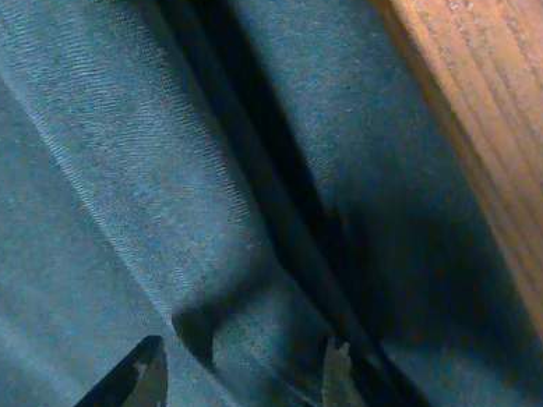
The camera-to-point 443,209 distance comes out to 93 millimeters.
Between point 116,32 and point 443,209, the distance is 71 millimeters.
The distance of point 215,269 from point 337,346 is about 29 millimeters.
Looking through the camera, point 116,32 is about 79 millimeters away.
